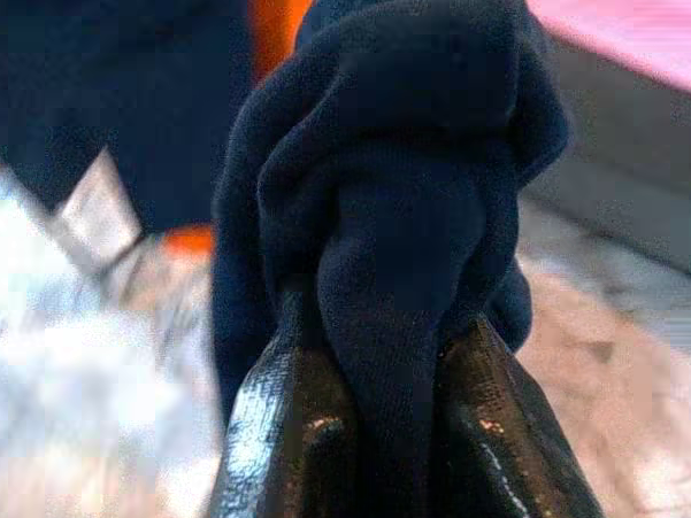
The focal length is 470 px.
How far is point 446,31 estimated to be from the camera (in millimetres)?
62

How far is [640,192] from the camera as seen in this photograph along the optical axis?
85.3 centimetres

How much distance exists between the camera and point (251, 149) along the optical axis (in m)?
0.081

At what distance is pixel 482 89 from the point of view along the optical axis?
0.064 m

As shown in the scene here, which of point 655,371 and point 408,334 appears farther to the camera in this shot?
point 655,371

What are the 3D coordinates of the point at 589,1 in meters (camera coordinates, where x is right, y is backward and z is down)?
(0.434, -0.815, -0.459)

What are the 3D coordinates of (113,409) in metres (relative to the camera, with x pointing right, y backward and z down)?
(-0.413, -0.817, 0.268)

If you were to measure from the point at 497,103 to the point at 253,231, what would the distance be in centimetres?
5.0

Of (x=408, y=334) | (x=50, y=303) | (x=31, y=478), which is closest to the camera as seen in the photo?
(x=408, y=334)

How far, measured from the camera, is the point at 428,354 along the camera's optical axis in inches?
2.45

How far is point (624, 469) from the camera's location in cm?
73.9

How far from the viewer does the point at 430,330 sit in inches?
2.47

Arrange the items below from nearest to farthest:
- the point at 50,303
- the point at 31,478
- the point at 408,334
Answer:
the point at 408,334
the point at 31,478
the point at 50,303

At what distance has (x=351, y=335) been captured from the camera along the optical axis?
0.205 feet

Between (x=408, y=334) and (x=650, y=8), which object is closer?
(x=408, y=334)

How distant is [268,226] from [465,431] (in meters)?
0.045

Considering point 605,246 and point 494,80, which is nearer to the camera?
point 494,80

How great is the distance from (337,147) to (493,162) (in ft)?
0.077

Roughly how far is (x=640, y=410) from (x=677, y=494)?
0.421ft

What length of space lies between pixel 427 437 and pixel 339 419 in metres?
0.012

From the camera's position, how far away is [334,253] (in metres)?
0.068

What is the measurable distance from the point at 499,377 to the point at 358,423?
0.019m

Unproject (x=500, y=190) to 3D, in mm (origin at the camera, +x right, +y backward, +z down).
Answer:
(23, -70, -10)
